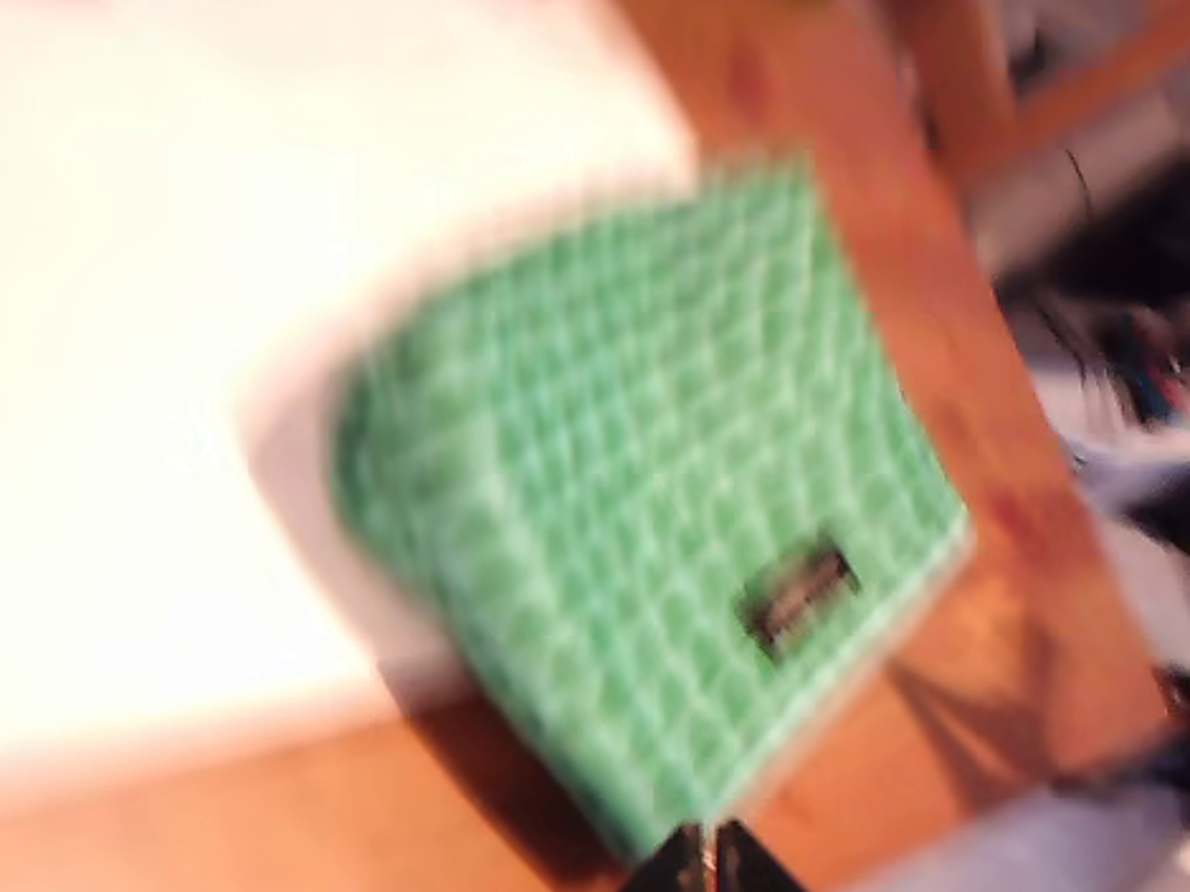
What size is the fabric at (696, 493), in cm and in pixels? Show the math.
Real size: about 14.9 cm
Edge pixels: (504, 262), (846, 673)
Size in the image = sqrt((846 - 504)^2 + (673 - 262)^2) = 535 px
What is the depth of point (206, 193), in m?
0.278
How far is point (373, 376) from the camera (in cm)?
25.5
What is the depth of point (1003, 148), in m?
0.702
